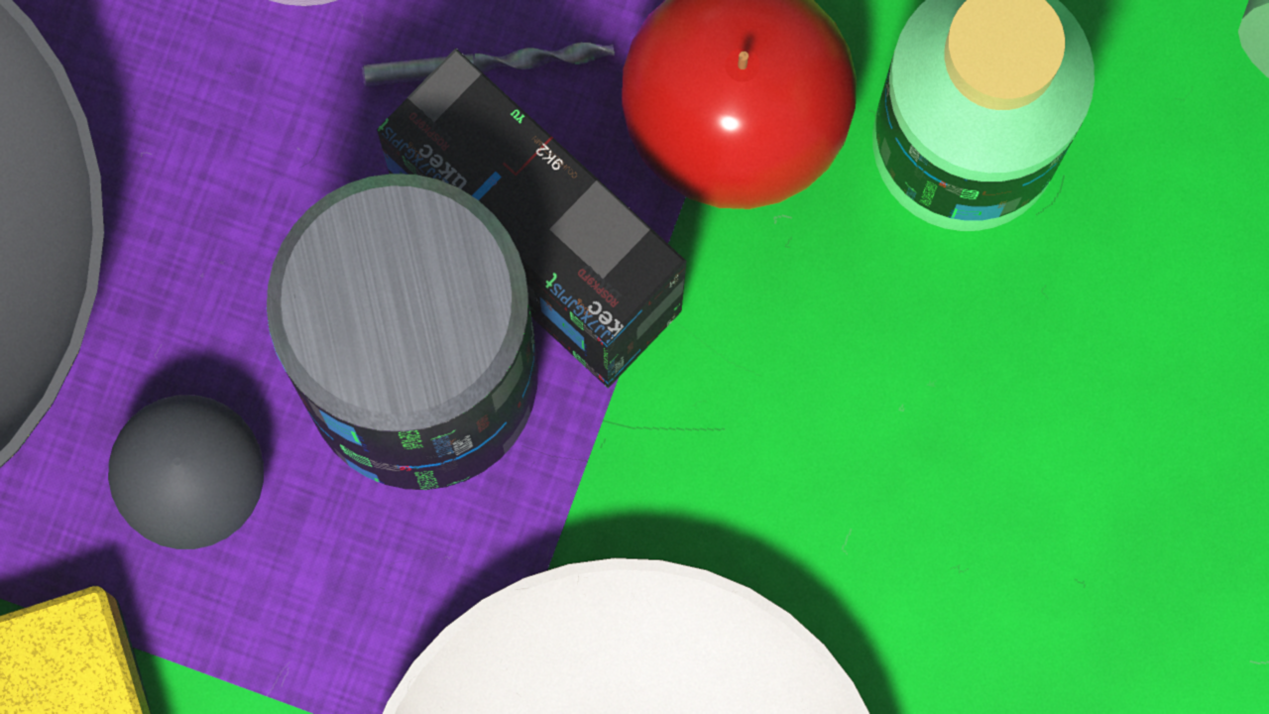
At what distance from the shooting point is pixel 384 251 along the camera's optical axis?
3.023 feet

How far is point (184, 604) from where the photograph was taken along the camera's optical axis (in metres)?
1.029

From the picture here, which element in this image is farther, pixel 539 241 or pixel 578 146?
pixel 578 146

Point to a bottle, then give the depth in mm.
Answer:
[980,108], 957 mm

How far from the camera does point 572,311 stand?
0.966 m

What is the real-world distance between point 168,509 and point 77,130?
0.107 meters

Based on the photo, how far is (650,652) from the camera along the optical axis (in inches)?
40.09

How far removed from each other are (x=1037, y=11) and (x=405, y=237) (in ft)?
0.569

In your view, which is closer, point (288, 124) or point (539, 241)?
point (539, 241)

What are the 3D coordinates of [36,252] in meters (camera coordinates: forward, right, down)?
(1.029, -0.168, -0.029)

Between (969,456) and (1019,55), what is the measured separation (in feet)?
0.468

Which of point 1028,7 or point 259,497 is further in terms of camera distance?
point 259,497

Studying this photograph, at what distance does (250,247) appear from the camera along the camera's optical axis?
3.431ft

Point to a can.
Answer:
(405, 329)

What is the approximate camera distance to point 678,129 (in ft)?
3.276

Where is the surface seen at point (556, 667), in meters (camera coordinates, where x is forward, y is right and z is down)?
(1.018, -0.022, 0.086)

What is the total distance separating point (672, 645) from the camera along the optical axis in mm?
1017

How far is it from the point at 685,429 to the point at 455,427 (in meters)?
0.121

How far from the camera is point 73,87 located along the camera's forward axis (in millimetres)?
1053
